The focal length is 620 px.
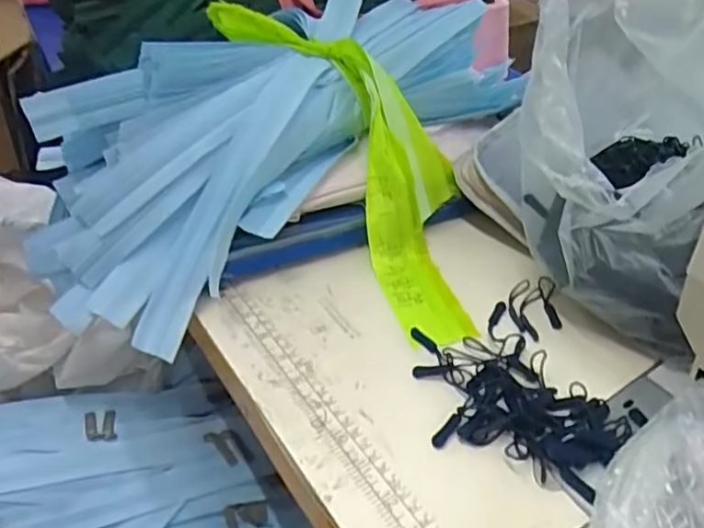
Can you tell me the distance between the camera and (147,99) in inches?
18.69

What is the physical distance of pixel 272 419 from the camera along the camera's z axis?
1.369 feet

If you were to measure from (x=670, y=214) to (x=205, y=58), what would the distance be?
373mm

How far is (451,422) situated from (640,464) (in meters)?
0.14

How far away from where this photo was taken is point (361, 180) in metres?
0.54

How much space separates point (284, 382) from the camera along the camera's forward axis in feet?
1.44

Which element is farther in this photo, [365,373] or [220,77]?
[220,77]

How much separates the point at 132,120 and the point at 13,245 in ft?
0.66

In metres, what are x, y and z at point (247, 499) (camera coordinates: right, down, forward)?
(-0.101, 0.230, 0.644)

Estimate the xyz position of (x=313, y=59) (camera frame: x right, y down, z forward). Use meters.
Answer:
(-0.035, -0.186, 0.560)

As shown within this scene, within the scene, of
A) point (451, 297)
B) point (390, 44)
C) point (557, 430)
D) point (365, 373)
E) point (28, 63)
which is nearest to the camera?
point (557, 430)

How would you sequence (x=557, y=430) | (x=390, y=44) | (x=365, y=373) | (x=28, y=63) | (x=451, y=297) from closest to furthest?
(x=557, y=430), (x=365, y=373), (x=451, y=297), (x=390, y=44), (x=28, y=63)

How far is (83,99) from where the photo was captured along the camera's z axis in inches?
19.32

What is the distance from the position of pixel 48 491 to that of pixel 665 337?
54.0 centimetres

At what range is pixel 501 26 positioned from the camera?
30.16 inches

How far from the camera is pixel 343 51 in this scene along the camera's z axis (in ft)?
1.82

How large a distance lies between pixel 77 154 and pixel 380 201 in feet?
0.80

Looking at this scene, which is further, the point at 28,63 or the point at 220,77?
the point at 28,63

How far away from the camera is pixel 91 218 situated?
45.7cm

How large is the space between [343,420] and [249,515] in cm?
29.4

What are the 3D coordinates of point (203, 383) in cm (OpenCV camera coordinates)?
(-15.8, 12.8, 70.6)

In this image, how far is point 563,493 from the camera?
0.37 meters

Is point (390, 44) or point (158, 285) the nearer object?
point (158, 285)
